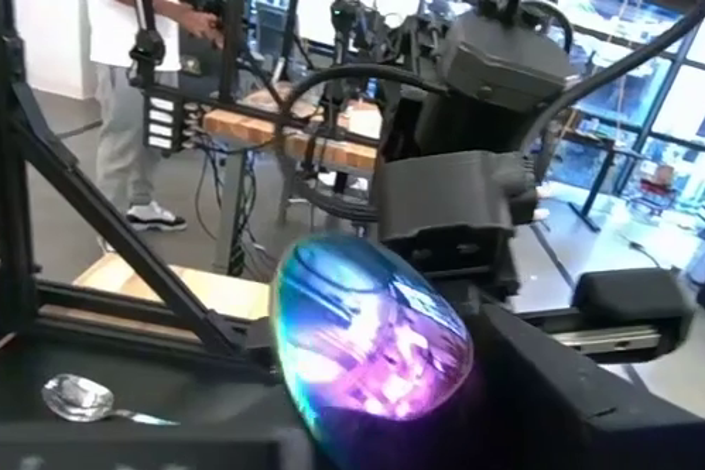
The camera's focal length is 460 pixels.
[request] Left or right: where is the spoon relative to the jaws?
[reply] left
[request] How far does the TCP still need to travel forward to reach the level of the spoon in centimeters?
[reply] 24.3
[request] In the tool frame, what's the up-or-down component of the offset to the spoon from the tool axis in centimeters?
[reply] down 22.0
